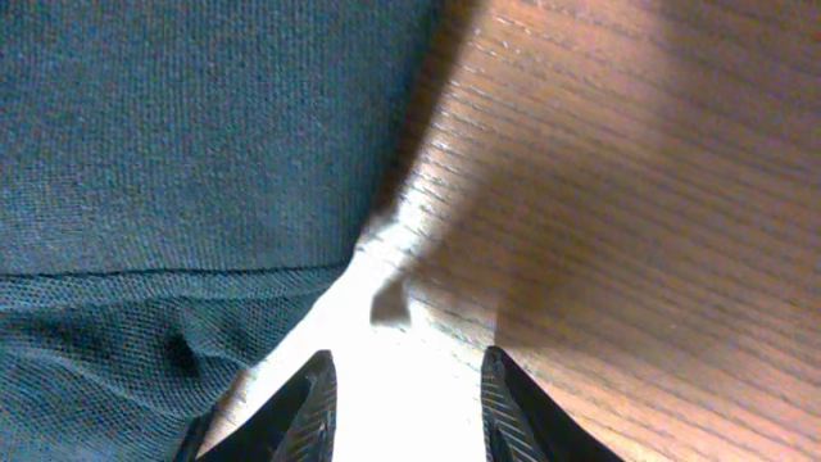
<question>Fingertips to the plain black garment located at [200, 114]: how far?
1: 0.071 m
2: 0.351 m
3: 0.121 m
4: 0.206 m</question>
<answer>1</answer>
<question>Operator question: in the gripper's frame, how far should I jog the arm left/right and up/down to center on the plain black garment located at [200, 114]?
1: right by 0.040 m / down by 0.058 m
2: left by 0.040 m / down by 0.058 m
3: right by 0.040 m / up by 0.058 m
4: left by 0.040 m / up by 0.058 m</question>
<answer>4</answer>
